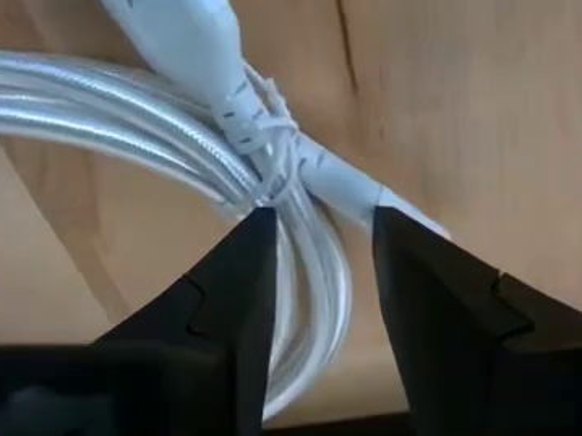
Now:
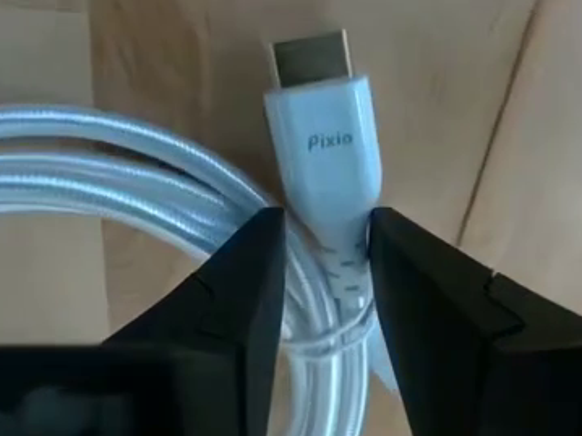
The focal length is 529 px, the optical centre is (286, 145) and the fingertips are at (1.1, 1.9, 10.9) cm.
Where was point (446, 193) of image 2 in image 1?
[314, 29]
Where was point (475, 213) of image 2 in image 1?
[354, 47]
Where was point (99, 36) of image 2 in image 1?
out of view
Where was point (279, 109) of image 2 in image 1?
out of view
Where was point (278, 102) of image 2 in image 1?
out of view
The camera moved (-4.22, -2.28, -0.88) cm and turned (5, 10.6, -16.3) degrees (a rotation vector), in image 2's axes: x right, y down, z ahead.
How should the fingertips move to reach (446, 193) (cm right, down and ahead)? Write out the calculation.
Match in image 1: (314, 29)
Lens distortion: small
Corrected for the turn = (314, 29) rotated by (-5, -10.6, 16.3) degrees = (242, 74)
Disparity in x = 242 - 446 = -204 px
Pixels from centre = 242 - 286 = -44 px
Depth = (focal length × move right - pixels from centre × move ahead) / disparity = (529 × (-4.22) - (-44) × (-0.88)) / (-204) = (-2232.38 - 38.72) / (-204) = -2271.1 / (-204) = 11.1 cm
Right of the camera = (x - centre x) × depth / focal length = (446 - 286) × 11.1 / 529 = 3.4 cm
Down from the camera = (y - centre y) × depth / focal length = (193 - 145) × 11.1 / 529 = 1.0 cm
Offset = (right, down, depth) - fingertips = (3.4, 1.0, 11.1) - (1.1, 1.9, 10.9) = (2.3, -0.9, 0.2) cm
Between the fingers? maybe
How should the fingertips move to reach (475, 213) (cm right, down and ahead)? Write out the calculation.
Match in image 1: (354, 47)
Lens distortion: small
Corrected for the turn = (354, 47) rotated by (-5, -10.6, 16.3) degrees = (275, 103)
Disparity in x = 275 - 475 = -200 px
Pixels from centre = 275 - 286 = -11 px
Depth = (focal length × move right - pixels from centre × move ahead) / disparity = (529 × (-4.22) - (-11) × (-0.88)) / (-200) = (-2232.38 - 9.68) / (-200) = -2242.06 / (-200) = 11.2 cm
Right of the camera = (x - centre x) × depth / focal length = (475 - 286) × 11.2 / 529 = 4.0 cm
Down from the camera = (y - centre y) × depth / focal length = (213 - 145) × 11.2 / 529 = 1.4 cm
Offset = (right, down, depth) - fingertips = (4.0, 1.4, 11.2) - (1.1, 1.9, 10.9) = (2.9, -0.5, 0.3) cm
Between the fingers? maybe
